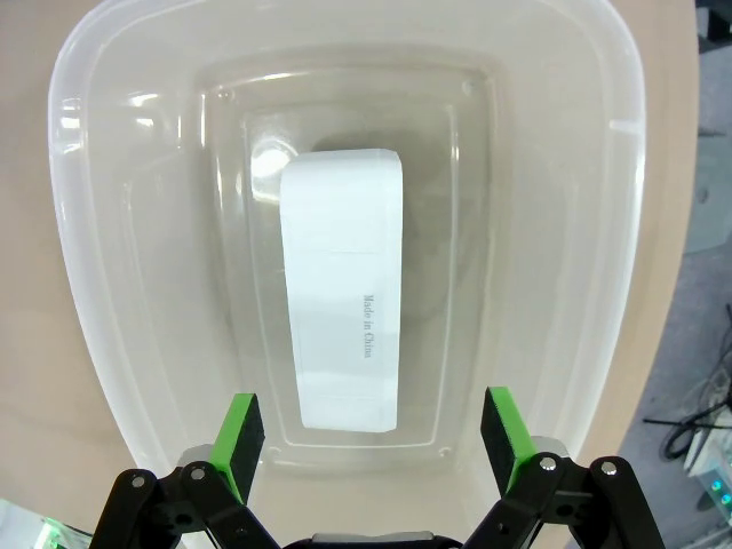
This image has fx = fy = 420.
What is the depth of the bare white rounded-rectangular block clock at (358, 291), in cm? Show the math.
Actual size: about 4.6 cm
Opposite edges: (286, 291), (400, 291)
Apparent size = 400 - 286 = 114 px
Depth = focal length * actual size / apparent size = 420 * 4.6 / 114 = 16.9 cm
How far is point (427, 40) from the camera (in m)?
0.18
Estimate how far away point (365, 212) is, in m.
0.15
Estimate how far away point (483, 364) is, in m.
0.26
